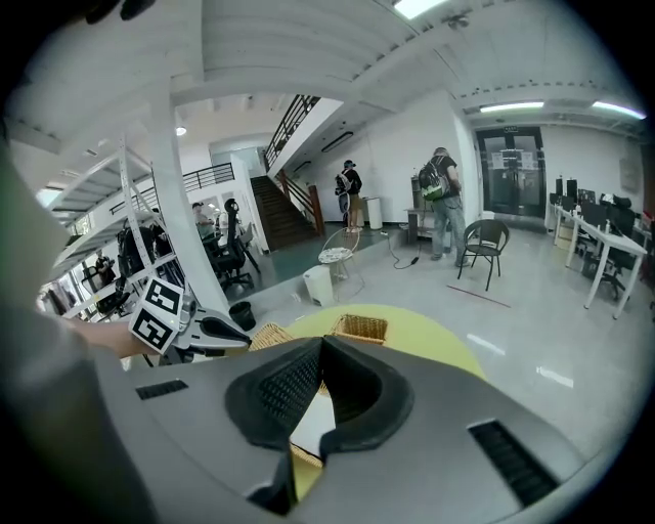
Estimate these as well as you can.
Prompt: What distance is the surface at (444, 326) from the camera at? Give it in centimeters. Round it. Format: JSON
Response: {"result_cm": 107}

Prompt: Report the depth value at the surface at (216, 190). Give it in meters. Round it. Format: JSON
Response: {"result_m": 5.15}

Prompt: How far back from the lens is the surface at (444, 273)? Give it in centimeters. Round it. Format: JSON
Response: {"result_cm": 174}

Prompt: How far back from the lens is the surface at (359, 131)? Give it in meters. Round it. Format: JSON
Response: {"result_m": 3.09}

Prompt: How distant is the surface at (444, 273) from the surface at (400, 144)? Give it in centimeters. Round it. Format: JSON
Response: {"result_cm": 259}

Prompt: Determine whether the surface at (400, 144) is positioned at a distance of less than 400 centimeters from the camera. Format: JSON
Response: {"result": true}

